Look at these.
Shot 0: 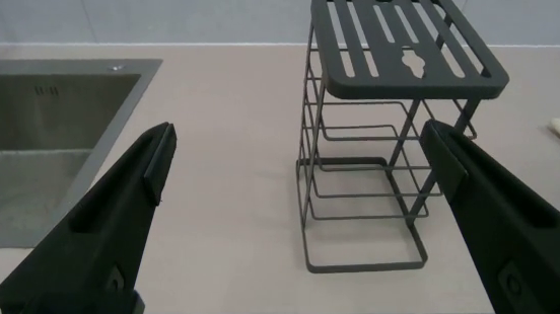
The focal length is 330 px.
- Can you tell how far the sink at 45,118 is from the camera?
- 60.3 centimeters.
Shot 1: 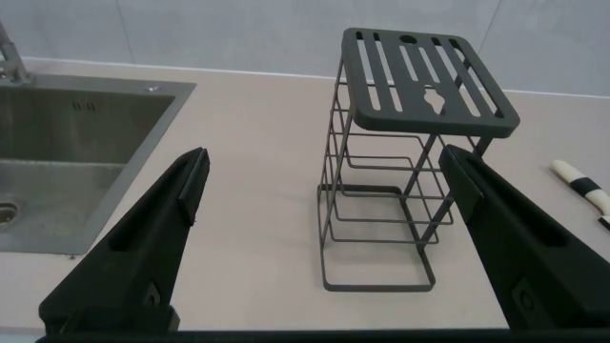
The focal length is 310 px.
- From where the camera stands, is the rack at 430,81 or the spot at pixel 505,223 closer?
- The spot at pixel 505,223.
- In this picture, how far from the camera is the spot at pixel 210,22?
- 61.7 centimeters.
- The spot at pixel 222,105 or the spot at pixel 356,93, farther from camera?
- The spot at pixel 222,105.
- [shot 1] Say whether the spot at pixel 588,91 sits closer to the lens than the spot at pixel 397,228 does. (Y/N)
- N.
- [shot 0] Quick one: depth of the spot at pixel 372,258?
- 32.0 centimeters.
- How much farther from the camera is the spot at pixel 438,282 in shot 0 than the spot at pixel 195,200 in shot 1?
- 18.9 centimeters.
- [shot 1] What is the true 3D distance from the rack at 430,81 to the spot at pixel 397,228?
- 19.9 centimeters.
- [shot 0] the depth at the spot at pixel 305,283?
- 30.0 centimeters.
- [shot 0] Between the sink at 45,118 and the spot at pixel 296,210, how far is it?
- 52.3 centimeters.
